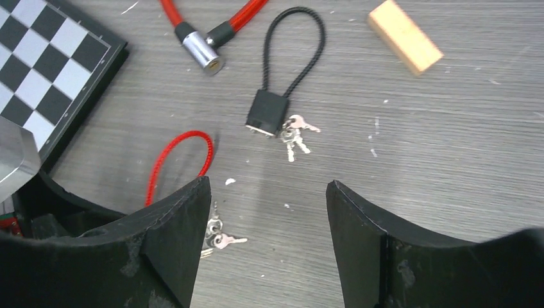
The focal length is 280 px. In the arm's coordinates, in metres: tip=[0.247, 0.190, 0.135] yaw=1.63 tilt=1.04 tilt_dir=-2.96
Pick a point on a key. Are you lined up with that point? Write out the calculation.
Key: at (299, 124)
Where the gripper would land, going straight down: (296, 191)
Error right in the image ~ 0.004 m
Error up in the image ~ 0.065 m
Image right, in the arm's axes = (cos(yaw), sin(yaw)) = (cos(1.63), sin(1.63)) = (-0.059, 0.998)
Image up, in the arm's axes = (-sin(yaw), cos(yaw)) = (-0.998, -0.059)
Move = error right * image right + error up * image up = 0.004 * (-0.059, 0.998) + 0.065 * (-0.998, -0.059) = (-0.065, 0.000) m
New position = tip + move = (0.247, 0.190) + (-0.065, 0.000) = (0.182, 0.190) m
Length of the move = sqrt((-0.065)**2 + 0.000**2) = 0.065 m
Lined up (within 0.02 m)? 0.065 >= 0.02, so no
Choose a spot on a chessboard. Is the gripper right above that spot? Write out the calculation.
Chessboard: at (63, 54)
Where the gripper would land, going straight down: (296, 191)
Error right in the image ~ -0.259 m
Error up in the image ~ 0.151 m
Image right, in the arm's axes = (cos(yaw), sin(yaw)) = (cos(1.63), sin(1.63)) = (-0.059, 0.998)
Image up, in the arm's axes = (-sin(yaw), cos(yaw)) = (-0.998, -0.059)
Move = error right * image right + error up * image up = -0.259 * (-0.059, 0.998) + 0.151 * (-0.998, -0.059) = (-0.135, -0.267) m
New position = tip + move = (0.247, 0.190) + (-0.135, -0.267) = (0.112, -0.077) m
Length of the move = sqrt((-0.135)**2 + (-0.267)**2) = 0.299 m
Lined up (within 0.02 m)? 0.299 >= 0.02, so no
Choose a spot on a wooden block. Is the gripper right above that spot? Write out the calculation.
Wooden block: at (391, 24)
Where the gripper would land, going straight down: (296, 191)
Error right in the image ~ 0.093 m
Error up in the image ~ 0.155 m
Image right, in the arm's axes = (cos(yaw), sin(yaw)) = (cos(1.63), sin(1.63)) = (-0.059, 0.998)
Image up, in the arm's axes = (-sin(yaw), cos(yaw)) = (-0.998, -0.059)
Move = error right * image right + error up * image up = 0.093 * (-0.059, 0.998) + 0.155 * (-0.998, -0.059) = (-0.160, 0.084) m
New position = tip + move = (0.247, 0.190) + (-0.160, 0.084) = (0.087, 0.274) m
Length of the move = sqrt((-0.160)**2 + 0.084**2) = 0.181 m
Lined up (within 0.02 m)? 0.181 >= 0.02, so no
